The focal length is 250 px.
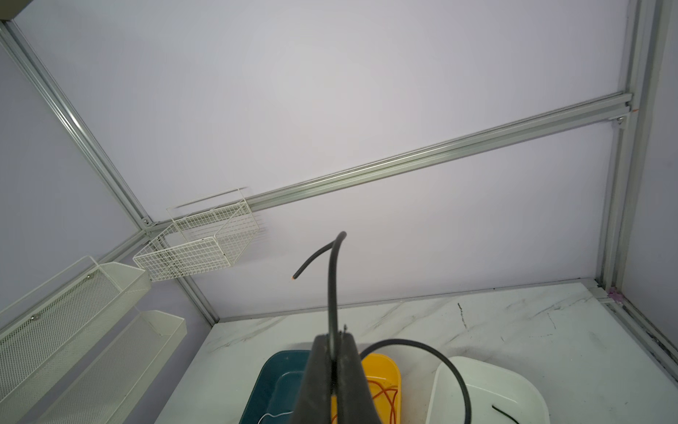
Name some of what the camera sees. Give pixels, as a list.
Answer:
- black cable (330, 286)

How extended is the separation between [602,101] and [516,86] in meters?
0.139

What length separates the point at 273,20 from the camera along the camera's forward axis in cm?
46.4

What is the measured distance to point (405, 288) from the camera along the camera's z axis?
735mm

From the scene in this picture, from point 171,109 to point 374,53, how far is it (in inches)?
19.23

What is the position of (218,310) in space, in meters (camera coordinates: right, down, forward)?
(-0.458, 0.348, 0.928)

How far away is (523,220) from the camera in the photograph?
58.5 centimetres

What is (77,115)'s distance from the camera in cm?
62.1

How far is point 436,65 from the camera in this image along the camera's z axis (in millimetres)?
462

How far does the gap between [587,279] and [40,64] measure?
1.421 m

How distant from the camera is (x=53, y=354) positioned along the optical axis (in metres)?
0.429

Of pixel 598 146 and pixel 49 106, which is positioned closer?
pixel 598 146

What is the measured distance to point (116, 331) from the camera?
63.8 cm

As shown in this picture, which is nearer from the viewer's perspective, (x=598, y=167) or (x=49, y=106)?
(x=598, y=167)

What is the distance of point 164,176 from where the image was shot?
0.674 metres

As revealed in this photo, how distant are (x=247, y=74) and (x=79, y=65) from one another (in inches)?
16.87

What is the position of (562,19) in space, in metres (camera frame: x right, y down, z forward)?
(0.367, -0.297, 0.409)

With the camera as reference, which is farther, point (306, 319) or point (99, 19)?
point (306, 319)
